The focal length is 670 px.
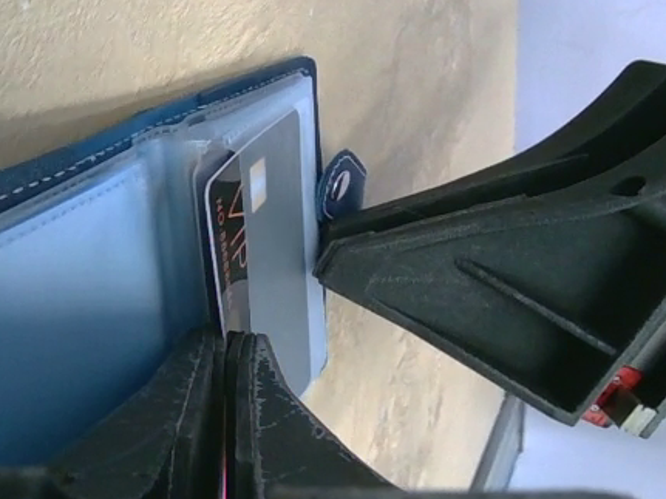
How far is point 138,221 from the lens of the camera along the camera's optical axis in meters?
0.124

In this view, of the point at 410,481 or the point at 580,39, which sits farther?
the point at 580,39

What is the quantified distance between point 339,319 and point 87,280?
5.49 inches

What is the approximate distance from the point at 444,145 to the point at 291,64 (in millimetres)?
160

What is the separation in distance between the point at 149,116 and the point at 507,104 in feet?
1.147

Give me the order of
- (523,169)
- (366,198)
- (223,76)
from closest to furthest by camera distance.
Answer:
(223,76) → (523,169) → (366,198)

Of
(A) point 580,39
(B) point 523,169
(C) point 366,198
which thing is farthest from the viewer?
(A) point 580,39

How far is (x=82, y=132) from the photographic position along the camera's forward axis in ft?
0.396

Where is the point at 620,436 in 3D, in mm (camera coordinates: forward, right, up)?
(626, 256, -168)

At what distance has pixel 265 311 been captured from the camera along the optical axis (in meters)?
0.169

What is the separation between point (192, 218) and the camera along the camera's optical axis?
13.5cm

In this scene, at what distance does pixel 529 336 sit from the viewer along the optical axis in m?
0.195

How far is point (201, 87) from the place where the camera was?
0.152 m

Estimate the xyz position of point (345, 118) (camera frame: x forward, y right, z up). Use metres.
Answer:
(0.224, 0.004, 0.044)

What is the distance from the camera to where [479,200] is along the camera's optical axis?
0.656 ft

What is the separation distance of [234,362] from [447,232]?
0.081 m

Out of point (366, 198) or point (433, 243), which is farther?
point (366, 198)

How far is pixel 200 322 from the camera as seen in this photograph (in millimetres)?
142

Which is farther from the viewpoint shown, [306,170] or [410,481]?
[410,481]

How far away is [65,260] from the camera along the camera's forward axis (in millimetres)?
108

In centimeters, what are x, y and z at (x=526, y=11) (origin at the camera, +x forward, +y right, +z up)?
(46.5, 13.1, 16.3)

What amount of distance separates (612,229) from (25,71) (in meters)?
0.149

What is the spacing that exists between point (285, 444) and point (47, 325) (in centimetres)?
4.9
